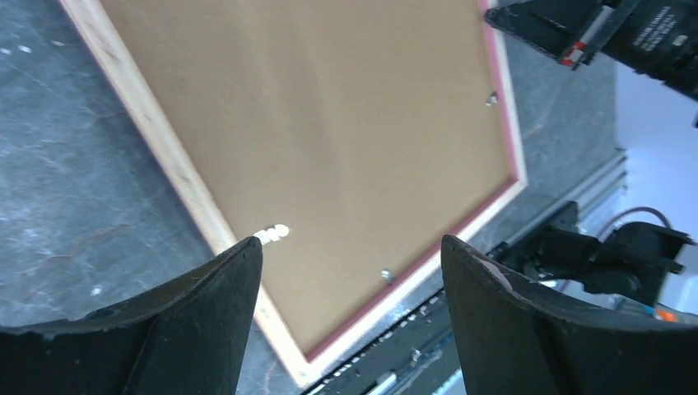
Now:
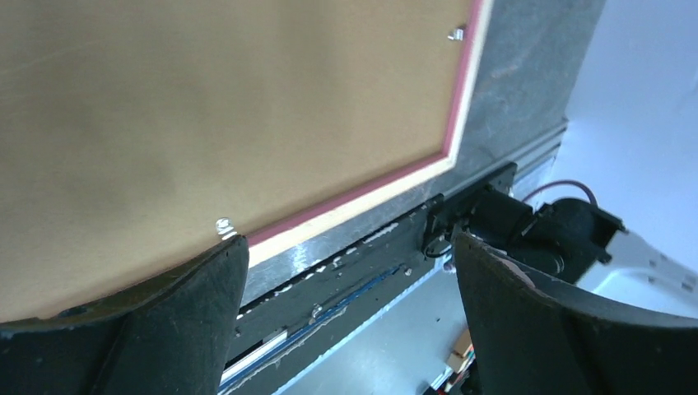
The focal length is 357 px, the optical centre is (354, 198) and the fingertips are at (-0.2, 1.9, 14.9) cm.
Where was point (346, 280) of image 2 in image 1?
[435, 326]
